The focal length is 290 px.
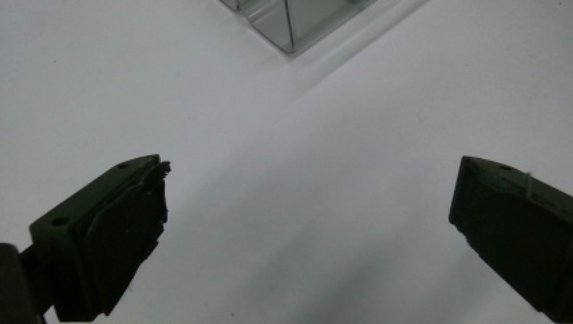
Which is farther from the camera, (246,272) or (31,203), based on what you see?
(31,203)

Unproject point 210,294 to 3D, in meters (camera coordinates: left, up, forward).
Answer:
(0.035, -0.060, 0.132)

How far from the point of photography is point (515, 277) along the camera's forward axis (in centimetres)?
7.2

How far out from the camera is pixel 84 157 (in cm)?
17.6

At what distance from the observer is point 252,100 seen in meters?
0.176

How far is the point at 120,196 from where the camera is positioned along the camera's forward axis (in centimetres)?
6.8

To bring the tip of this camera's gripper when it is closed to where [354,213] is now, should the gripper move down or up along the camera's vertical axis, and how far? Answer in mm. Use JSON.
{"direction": "down", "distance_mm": 22}

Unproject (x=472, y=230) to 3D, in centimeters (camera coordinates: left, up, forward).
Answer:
(-5.3, -1.9, 8.3)

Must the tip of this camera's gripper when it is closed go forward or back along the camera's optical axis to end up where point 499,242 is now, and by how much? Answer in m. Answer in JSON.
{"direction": "back", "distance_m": 0.036}

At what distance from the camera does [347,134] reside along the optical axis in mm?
157

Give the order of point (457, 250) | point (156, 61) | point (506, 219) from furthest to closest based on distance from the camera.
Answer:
point (156, 61)
point (457, 250)
point (506, 219)

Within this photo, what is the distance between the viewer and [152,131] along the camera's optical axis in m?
0.177

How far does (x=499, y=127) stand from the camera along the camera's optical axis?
146 millimetres

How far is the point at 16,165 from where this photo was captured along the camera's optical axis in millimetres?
181

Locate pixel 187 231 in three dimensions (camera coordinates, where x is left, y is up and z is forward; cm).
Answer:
(5.0, -3.5, 14.6)

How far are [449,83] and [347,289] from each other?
0.122 metres

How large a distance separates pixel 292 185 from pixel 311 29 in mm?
110

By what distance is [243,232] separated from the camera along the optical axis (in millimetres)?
142

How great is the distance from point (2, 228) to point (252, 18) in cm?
19.8

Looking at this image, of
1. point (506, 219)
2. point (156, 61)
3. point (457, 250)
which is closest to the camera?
point (506, 219)

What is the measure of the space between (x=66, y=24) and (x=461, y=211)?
0.304 m

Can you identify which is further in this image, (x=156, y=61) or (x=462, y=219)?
(x=156, y=61)

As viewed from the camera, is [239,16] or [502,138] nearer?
[502,138]

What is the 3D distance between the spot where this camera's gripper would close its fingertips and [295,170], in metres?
0.041

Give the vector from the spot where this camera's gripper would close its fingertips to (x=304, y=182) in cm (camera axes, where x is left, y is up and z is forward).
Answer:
(0.1, -0.8, 3.7)

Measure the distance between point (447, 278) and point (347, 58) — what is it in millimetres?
129

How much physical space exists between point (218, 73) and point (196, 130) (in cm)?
4.3
